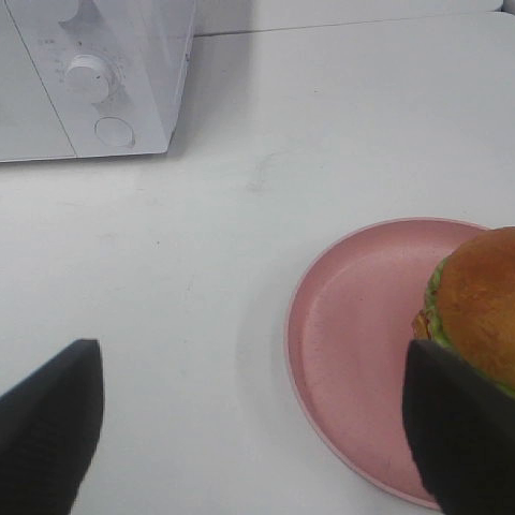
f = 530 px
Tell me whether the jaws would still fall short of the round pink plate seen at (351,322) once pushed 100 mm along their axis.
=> Yes
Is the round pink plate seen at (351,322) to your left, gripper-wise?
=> No
